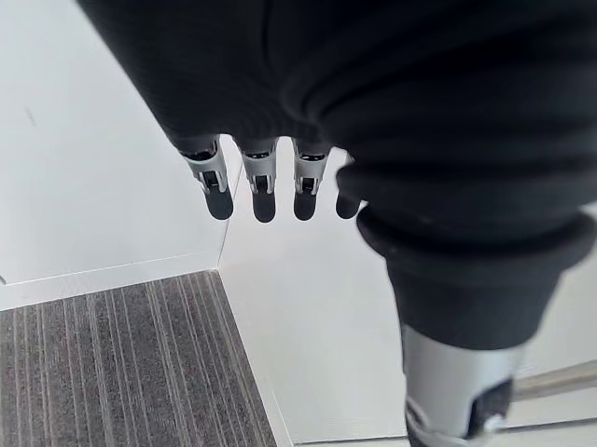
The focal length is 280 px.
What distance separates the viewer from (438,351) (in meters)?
0.07

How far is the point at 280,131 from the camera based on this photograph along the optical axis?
0.09 metres

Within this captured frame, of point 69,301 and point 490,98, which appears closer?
point 490,98

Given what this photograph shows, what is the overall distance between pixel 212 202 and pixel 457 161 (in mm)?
131

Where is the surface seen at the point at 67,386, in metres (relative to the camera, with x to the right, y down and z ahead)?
(-0.447, 0.291, 0.526)

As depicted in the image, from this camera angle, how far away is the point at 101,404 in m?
0.53

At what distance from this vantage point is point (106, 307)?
24.69 inches

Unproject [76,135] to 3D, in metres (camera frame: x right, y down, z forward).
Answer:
(-0.304, -0.127, 0.374)

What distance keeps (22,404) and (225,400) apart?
0.35 meters

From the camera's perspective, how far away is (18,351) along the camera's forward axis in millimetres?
534

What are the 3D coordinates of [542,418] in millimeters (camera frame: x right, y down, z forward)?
(168, 133, 199)

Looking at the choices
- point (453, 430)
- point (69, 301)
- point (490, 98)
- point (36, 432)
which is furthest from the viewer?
point (69, 301)

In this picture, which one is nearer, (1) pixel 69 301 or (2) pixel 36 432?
(2) pixel 36 432

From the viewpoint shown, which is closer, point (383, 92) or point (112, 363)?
point (383, 92)

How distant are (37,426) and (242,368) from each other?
1.181 ft

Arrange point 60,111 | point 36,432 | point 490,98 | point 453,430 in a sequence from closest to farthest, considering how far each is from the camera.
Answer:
point 490,98 → point 453,430 → point 60,111 → point 36,432

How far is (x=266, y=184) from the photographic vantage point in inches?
6.54

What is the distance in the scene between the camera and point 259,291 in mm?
513

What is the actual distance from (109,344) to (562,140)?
0.75m

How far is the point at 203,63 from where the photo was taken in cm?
6.4

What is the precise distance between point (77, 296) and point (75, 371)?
0.524 feet

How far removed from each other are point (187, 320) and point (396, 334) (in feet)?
1.78

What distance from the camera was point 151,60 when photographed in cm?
6.3
